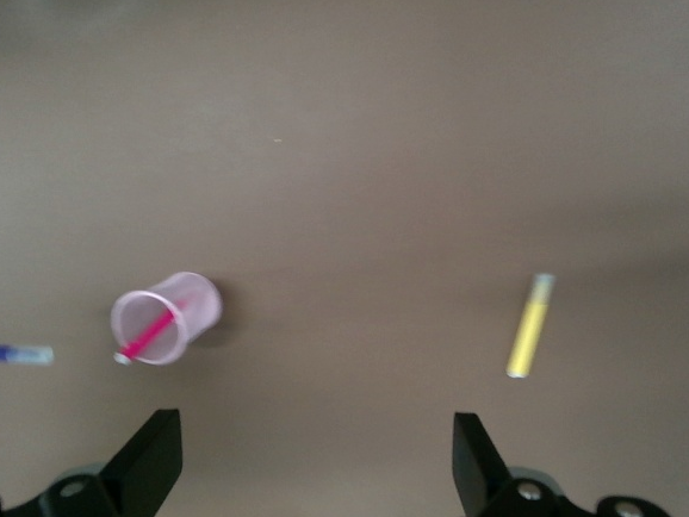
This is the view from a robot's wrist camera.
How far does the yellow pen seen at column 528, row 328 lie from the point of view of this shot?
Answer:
About 55.0 cm.
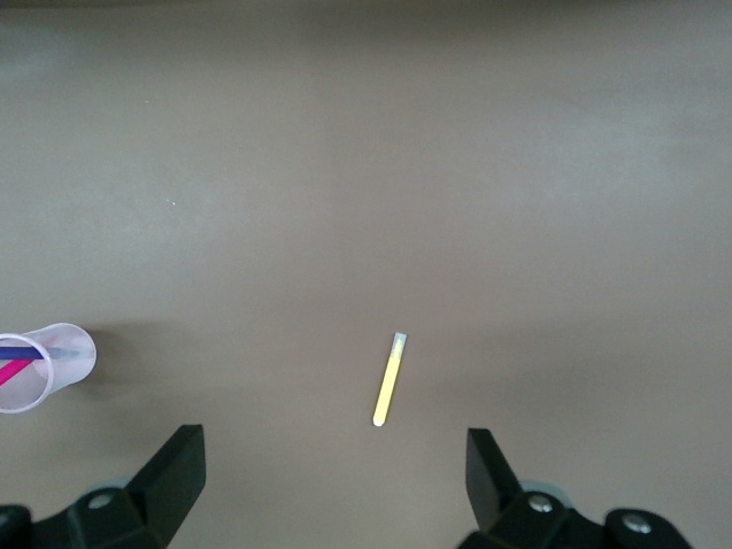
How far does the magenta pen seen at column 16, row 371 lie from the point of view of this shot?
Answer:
About 50.8 cm.
